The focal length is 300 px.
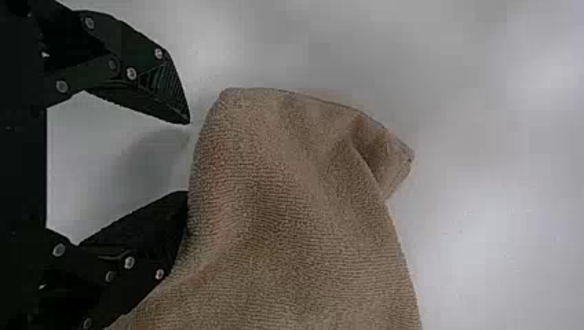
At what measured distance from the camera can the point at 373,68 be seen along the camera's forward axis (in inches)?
10.07

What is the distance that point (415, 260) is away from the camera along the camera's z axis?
0.763ft

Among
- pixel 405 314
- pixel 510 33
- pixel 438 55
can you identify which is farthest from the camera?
pixel 510 33

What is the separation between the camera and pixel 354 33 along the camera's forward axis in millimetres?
257

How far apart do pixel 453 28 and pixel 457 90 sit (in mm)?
68

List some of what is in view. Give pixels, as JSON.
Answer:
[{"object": "towel", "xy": [296, 206]}]

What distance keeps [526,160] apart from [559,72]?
13.0 cm

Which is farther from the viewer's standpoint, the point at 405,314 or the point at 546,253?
the point at 546,253

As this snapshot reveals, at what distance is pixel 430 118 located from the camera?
0.861 ft

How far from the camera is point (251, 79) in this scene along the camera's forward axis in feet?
0.75

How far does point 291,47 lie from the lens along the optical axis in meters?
0.24

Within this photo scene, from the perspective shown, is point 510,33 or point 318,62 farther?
point 510,33

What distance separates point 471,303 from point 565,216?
0.14 metres

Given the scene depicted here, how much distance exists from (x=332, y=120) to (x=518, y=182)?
0.634 ft

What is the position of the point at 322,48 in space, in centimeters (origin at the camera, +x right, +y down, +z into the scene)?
(2.2, -9.4, 24.4)

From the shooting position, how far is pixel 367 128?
0.769 feet

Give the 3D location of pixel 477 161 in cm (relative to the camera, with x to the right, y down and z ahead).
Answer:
(16.3, -0.2, 26.8)

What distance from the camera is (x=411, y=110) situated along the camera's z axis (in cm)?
25.8
